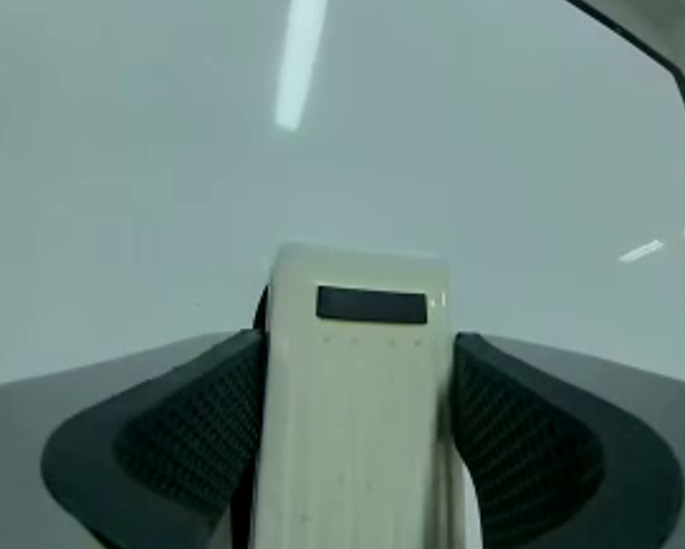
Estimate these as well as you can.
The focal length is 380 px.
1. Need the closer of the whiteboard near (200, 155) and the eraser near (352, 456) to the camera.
The eraser.
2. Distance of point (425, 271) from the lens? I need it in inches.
4.2 in.
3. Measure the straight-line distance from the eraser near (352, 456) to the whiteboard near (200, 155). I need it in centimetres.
11.2 cm.
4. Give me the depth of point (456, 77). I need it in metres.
0.185 m.
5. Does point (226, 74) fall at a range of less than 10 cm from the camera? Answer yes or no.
No.
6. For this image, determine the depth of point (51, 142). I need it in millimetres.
120 mm.
